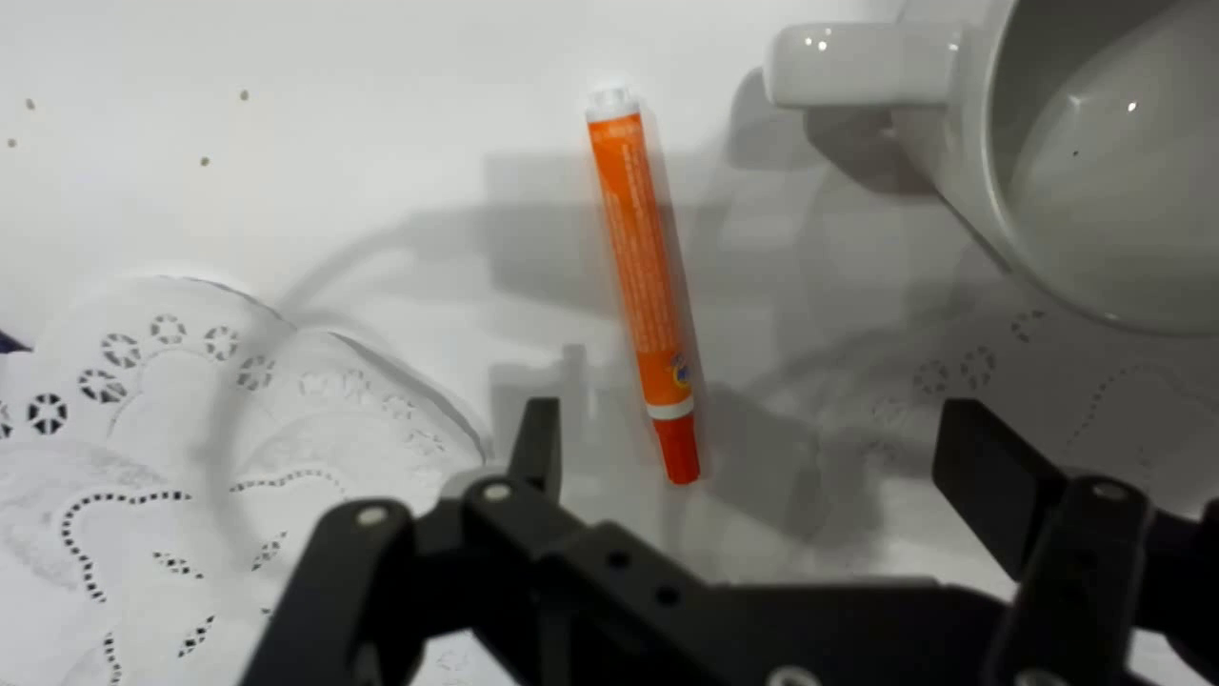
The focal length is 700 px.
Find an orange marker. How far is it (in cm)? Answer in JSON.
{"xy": [615, 127], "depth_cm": 20.3}
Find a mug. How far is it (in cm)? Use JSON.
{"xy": [1048, 93], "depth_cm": 19.7}
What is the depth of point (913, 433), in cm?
24.8
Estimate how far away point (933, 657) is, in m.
0.083
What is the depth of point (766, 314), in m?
0.233
